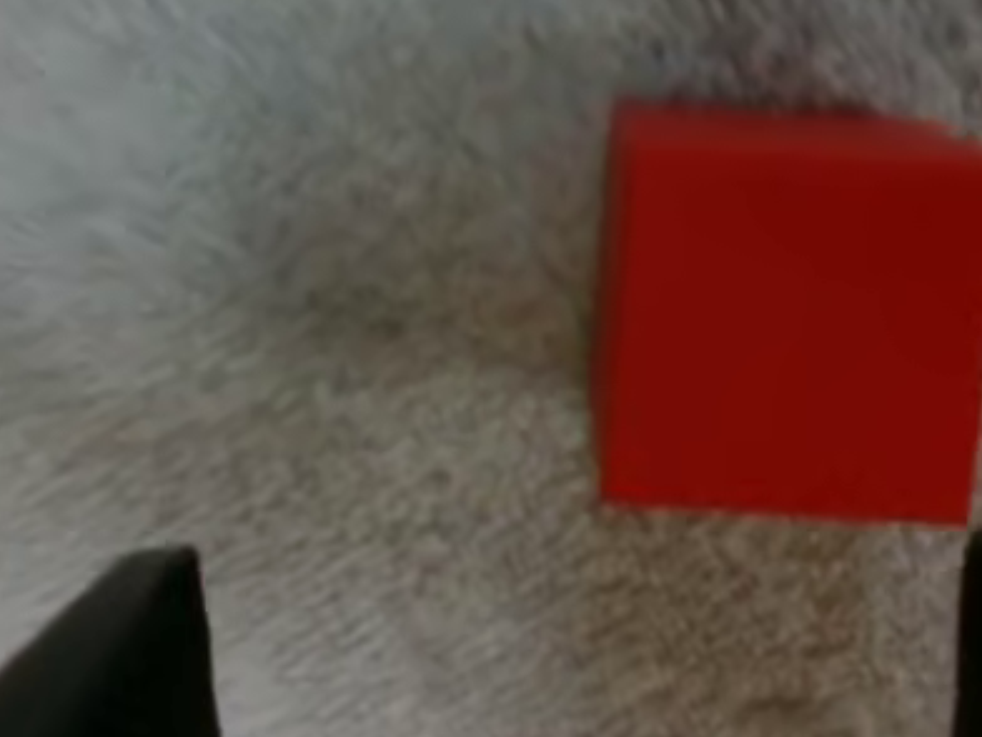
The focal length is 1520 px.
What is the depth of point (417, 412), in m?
0.193
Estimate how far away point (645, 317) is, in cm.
15.5
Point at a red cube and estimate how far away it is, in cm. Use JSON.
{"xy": [800, 264], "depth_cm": 15.3}
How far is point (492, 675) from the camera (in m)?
0.202
